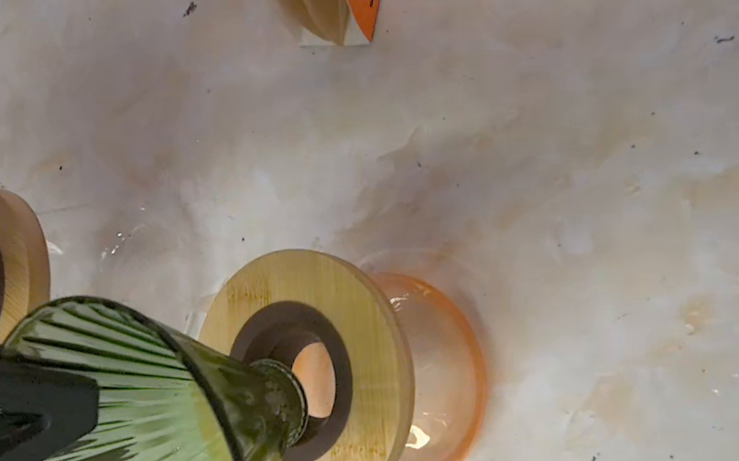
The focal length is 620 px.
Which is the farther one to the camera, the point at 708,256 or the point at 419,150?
the point at 419,150

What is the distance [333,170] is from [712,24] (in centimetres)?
19.0

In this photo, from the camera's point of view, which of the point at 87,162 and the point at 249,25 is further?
the point at 87,162

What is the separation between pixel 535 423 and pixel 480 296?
0.06 m

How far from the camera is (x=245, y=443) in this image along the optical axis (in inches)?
5.94

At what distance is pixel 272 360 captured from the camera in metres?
0.24

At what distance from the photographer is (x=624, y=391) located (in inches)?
10.59

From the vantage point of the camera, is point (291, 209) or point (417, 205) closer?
point (417, 205)

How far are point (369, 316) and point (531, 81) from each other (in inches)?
5.87

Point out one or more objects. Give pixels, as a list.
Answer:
- orange glass server (440, 384)
- bamboo ring (365, 363)

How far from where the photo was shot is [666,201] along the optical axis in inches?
10.71

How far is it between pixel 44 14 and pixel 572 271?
46.6 centimetres

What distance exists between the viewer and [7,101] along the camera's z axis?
53.0cm

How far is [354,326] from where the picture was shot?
0.739 feet

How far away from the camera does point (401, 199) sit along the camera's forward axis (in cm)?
33.4

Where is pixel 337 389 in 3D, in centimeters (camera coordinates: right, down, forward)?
(-1.3, 5.6, 22.6)

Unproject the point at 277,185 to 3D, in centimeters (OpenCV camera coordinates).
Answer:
(-5.7, -2.5, 37.6)

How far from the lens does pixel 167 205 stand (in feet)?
1.38
